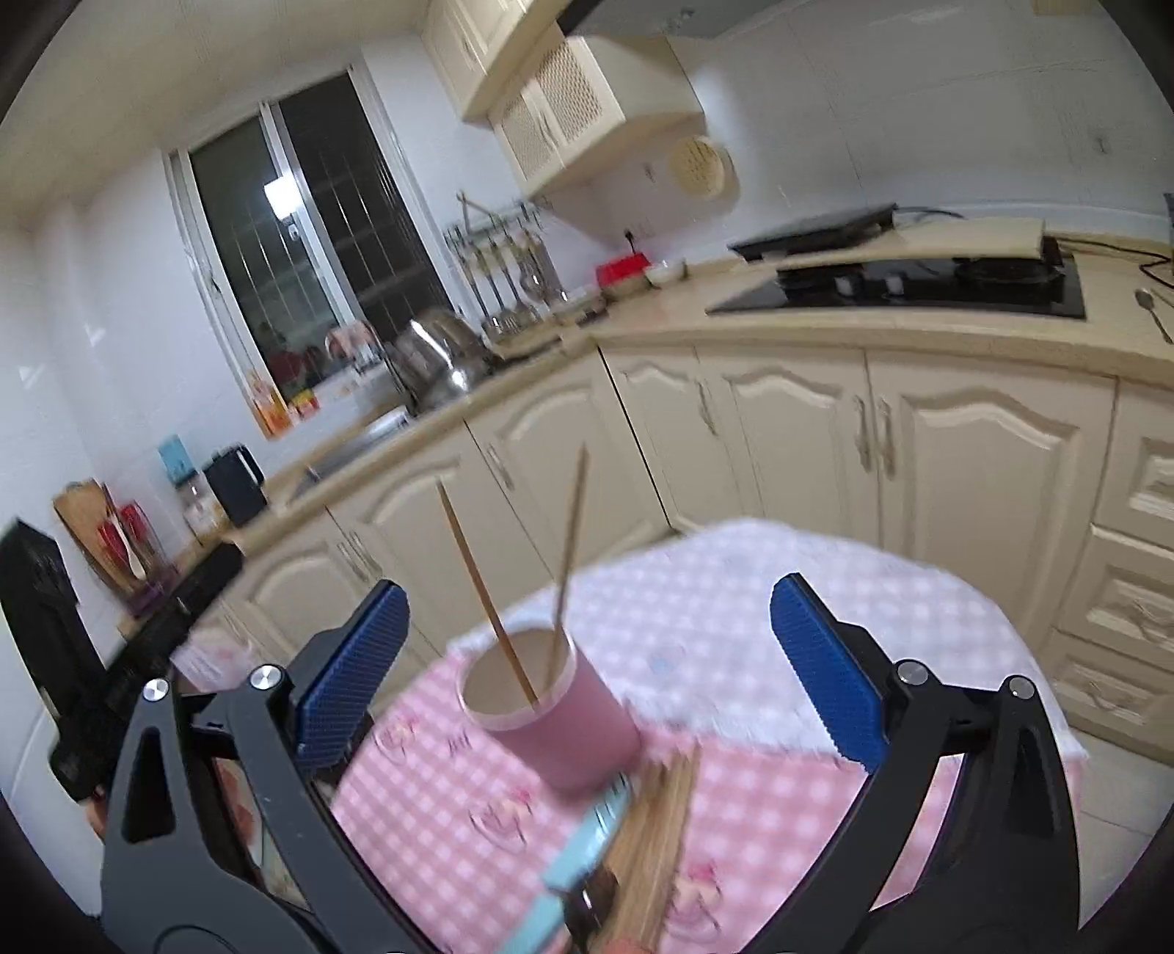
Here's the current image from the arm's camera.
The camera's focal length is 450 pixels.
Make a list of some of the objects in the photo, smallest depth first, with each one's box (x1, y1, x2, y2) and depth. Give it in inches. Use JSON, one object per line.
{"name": "pink cup", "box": [460, 627, 641, 794], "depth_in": 9.2}
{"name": "black electric kettle", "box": [203, 445, 268, 528], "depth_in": 41.9}
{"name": "silver metal pot", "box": [387, 308, 491, 410], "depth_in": 52.1}
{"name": "white bowl", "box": [644, 258, 687, 288], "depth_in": 63.5}
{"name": "red container", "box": [596, 252, 652, 288], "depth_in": 67.0}
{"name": "hanging kitchen utensil", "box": [524, 228, 565, 305], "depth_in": 68.1}

